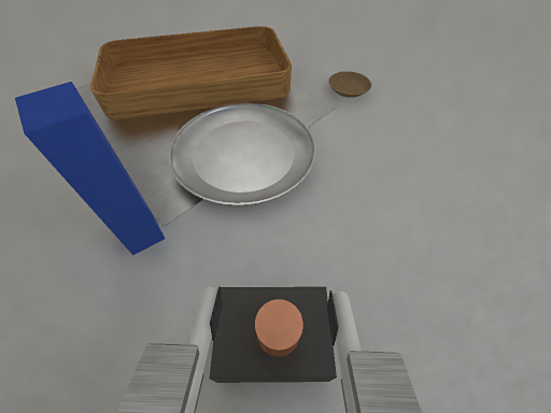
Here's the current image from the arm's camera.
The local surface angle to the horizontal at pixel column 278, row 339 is 0 degrees.
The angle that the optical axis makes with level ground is 54 degrees.
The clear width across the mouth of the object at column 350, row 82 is 6 cm.
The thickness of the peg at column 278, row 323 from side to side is 3 cm.
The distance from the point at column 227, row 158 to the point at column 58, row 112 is 18 cm.
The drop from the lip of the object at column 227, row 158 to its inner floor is 1 cm.
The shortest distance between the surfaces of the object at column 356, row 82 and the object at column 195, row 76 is 5 cm.
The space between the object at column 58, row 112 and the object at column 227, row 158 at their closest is 4 cm.
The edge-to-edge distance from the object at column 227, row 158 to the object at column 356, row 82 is 8 cm.
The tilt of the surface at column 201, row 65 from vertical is 90 degrees.
